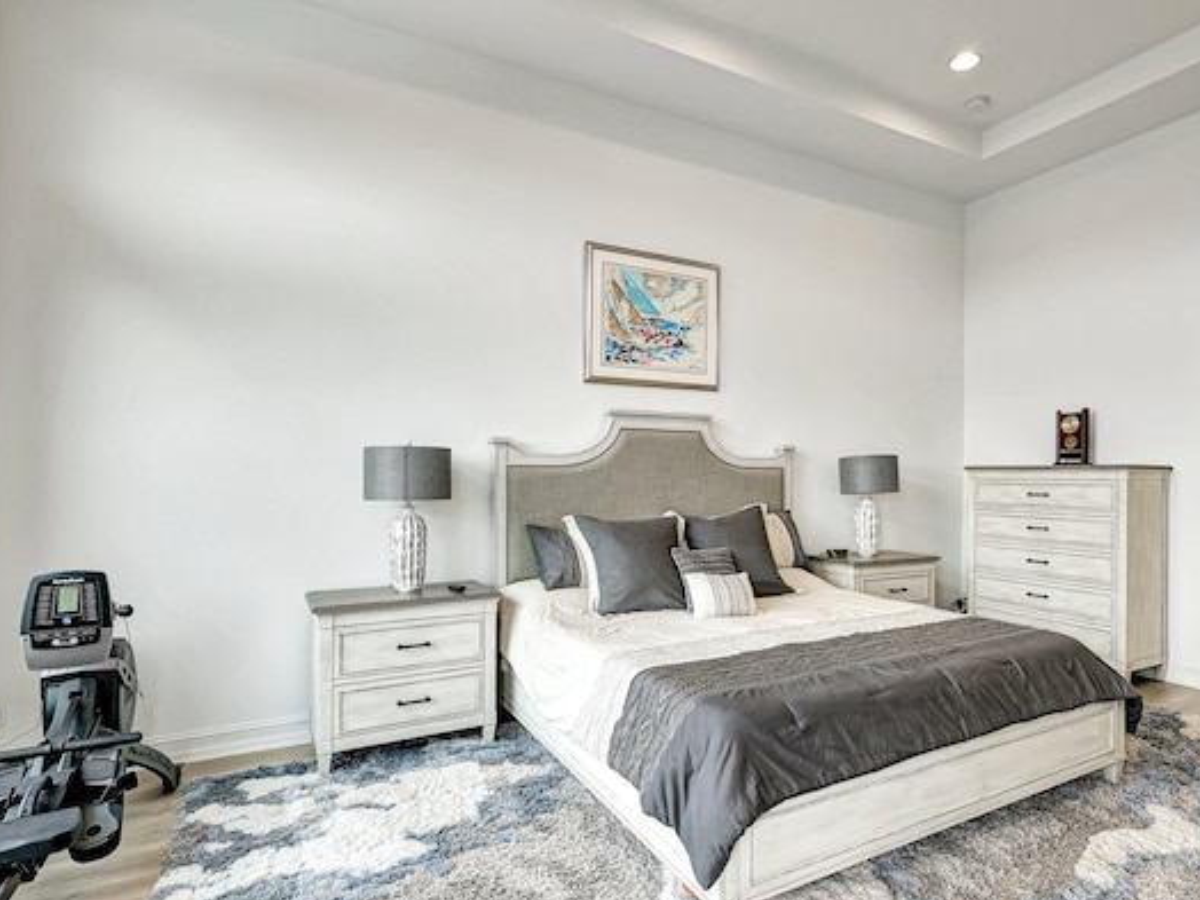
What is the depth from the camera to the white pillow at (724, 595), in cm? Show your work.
Opposite edges: (686, 595), (754, 593)
True size across the view ≈ 29.8 cm
Size in the image = √((754 - 686)² + (595 - 593)²) = 68 px
Focal length ≈ 720 px
Distance from the camera = focal length · true size / size in the image = 720 · 29.8 / 68 = 315.5 cm
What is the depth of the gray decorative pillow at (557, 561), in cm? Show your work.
Opposite edges: (546, 525), (562, 589)
True size across the view ≈ 31.7 cm
Size in the image = √((562 - 546)² + (589 - 525)²) = 66 px
Distance from the camera = focal length · true size / size in the image = 720 · 31.7 / 66 = 345.8 cm
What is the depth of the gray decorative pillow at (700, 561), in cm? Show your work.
Opposite edges: (673, 562), (734, 559)
True size across the view ≈ 28.6 cm
Size in the image = √((734 - 673)² + (562 - 559)²) = 61 px
Distance from the camera = focal length · true size / size in the image = 720 · 28.6 / 61 = 337.6 cm
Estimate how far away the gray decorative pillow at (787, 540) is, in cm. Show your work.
Opposite edges: (778, 510), (791, 567)
True size across the view ≈ 34.7 cm
Size in the image = √((791 - 778)² + (567 - 510)²) = 58 px
Distance from the camera = focal length · true size / size in the image = 720 · 34.7 / 58 = 430.8 cm
